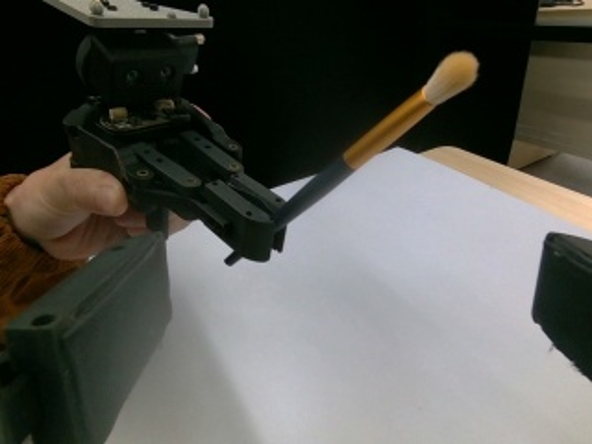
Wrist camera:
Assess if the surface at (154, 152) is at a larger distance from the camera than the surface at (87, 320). Yep.
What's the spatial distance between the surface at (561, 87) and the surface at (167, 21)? 159.8cm.
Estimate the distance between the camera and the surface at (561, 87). 137.6cm.
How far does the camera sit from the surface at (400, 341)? 30.9cm.
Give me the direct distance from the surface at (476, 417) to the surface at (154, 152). 24.6cm.
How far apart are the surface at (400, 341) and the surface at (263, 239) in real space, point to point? 18.8cm.
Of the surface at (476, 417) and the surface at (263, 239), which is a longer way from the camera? The surface at (476, 417).
